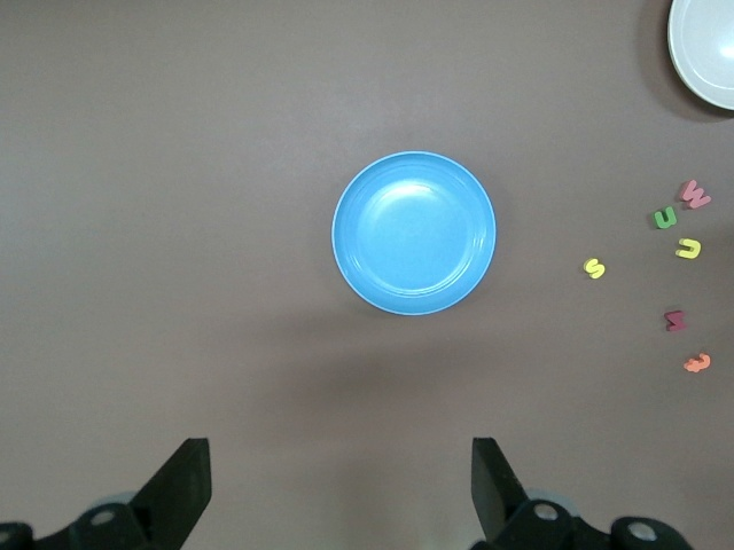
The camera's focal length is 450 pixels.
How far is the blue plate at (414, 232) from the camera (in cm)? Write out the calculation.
Physical size: about 19.7 cm
Edges: (413, 151), (413, 314)
Apparent size = 314 - 151 = 163 px
Depth = focal length * physical size / apparent size = 450 * 19.7 / 163 = 54.4 cm
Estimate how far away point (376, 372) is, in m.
0.589
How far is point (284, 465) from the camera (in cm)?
61.2
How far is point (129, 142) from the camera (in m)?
0.542
